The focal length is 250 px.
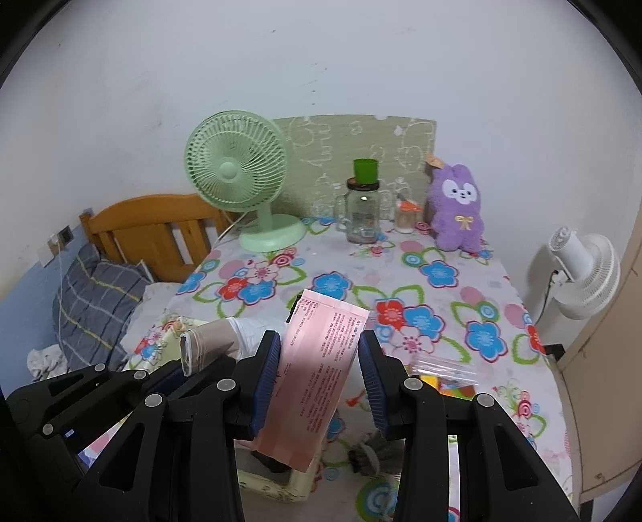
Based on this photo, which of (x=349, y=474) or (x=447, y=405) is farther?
(x=349, y=474)

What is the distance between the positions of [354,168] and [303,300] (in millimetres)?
419

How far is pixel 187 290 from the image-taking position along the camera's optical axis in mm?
470

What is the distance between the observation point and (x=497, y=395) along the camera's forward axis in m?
0.241

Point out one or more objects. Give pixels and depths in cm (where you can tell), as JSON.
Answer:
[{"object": "checked pillow", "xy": [96, 297]}, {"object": "purple plush bunny", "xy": [460, 209], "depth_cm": 47.9}, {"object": "green fan", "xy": [241, 177], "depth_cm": 41.4}, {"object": "flowered tablecloth", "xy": [421, 317], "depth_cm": 37.1}, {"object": "pink soft packet", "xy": [321, 370], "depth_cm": 11.3}, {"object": "wooden chair", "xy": [161, 229], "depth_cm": 76.9}]

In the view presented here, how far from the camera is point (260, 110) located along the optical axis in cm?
52.1

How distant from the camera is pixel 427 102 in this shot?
445 mm

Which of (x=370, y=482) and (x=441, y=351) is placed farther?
(x=441, y=351)

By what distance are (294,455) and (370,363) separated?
0.060m

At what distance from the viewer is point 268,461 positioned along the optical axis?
0.596 ft

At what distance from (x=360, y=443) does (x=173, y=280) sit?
0.976 metres

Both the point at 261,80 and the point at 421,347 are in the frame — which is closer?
the point at 421,347

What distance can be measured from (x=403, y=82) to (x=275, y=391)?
63.9 cm

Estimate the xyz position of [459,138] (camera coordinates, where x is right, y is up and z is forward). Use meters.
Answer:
(0.353, 0.343, 0.479)

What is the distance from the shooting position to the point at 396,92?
447 millimetres

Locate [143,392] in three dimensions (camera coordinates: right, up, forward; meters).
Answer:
(-0.081, -0.055, 0.084)

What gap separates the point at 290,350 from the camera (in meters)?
0.119

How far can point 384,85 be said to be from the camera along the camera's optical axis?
0.441 m
